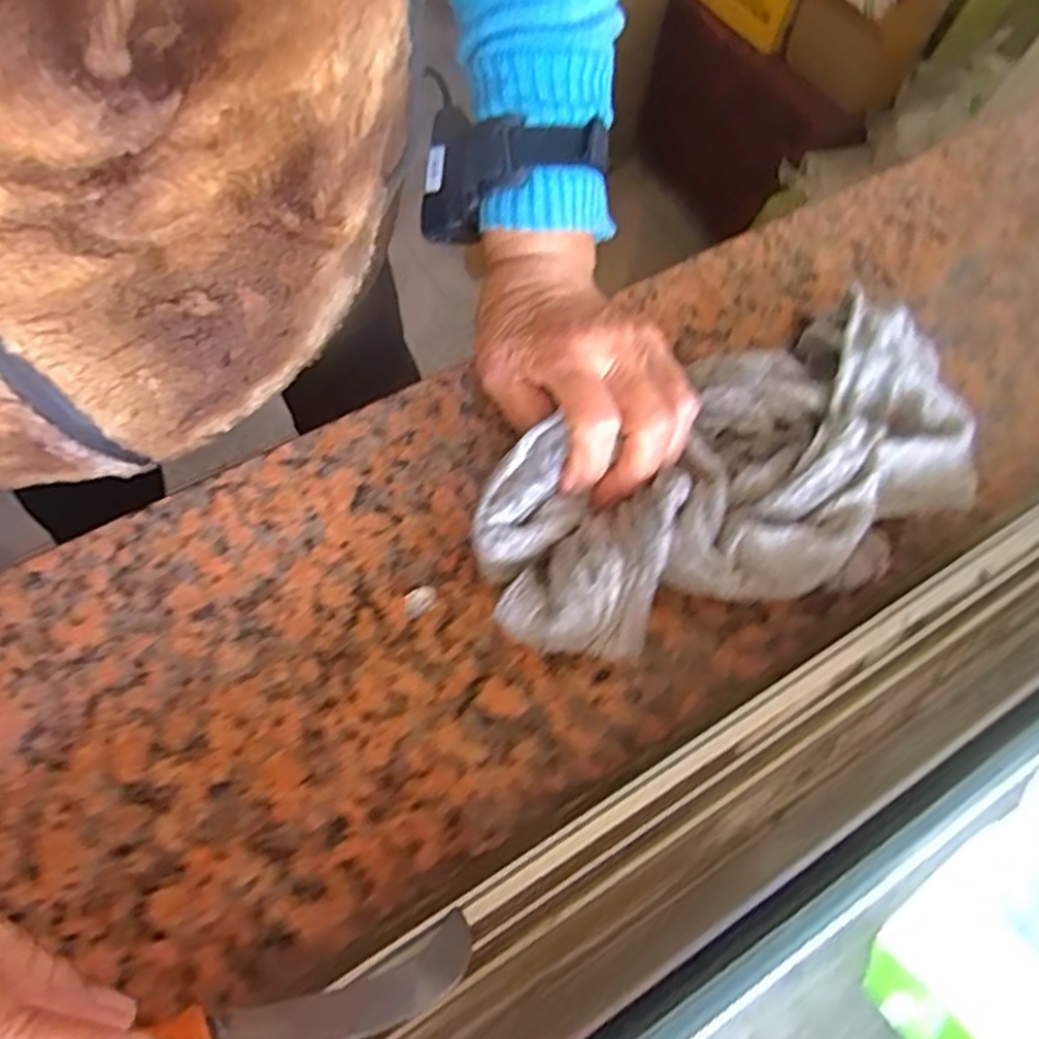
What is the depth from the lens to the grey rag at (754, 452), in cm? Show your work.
Opposite edges: (494, 609), (968, 405)
Physical size parallel to the image plane ~ 23.5 cm
Size in the image = sqrt((968 - 494)**2 + (609 - 405)**2) = 516 px
Focal length ~ 750 px
Depth = focal length * physical size / size in the image = 750 * 23.5 / 516 = 34.2 cm
